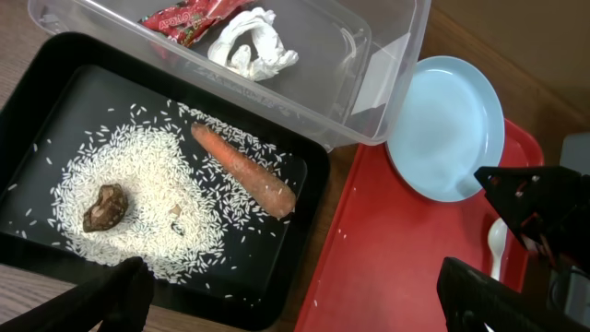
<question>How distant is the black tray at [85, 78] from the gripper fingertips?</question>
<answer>29.4 centimeters.</answer>
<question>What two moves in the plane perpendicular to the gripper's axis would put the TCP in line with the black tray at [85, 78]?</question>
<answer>19.8 centimeters to the left and 2.4 centimeters up.</answer>
